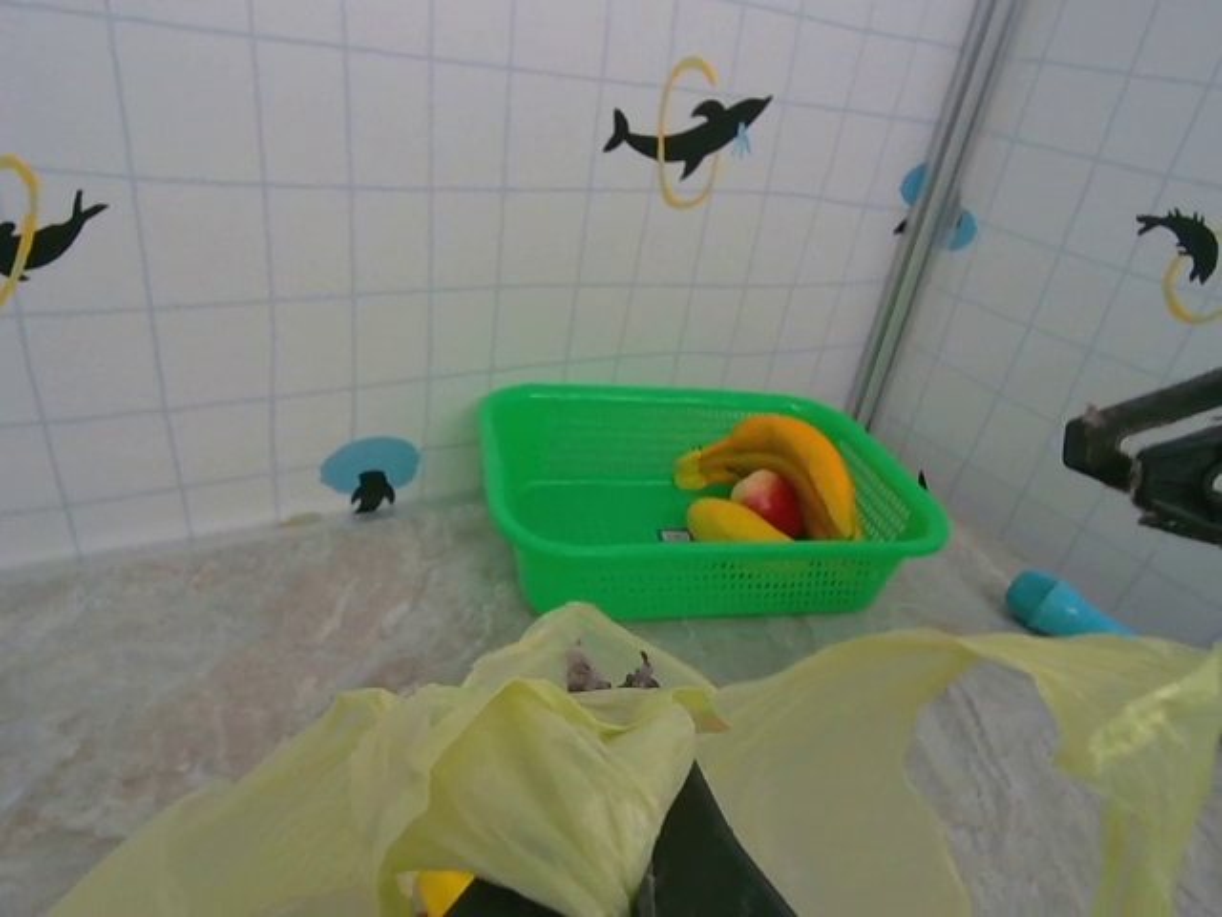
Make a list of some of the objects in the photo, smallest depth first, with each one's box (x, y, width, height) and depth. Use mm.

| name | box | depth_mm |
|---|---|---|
| blue bottle | [1006, 569, 130, 67] | 634 |
| banana | [687, 497, 105, 46] | 669 |
| banana | [674, 415, 189, 126] | 690 |
| red apple | [731, 470, 75, 69] | 696 |
| green plastic basket | [479, 384, 470, 237] | 753 |

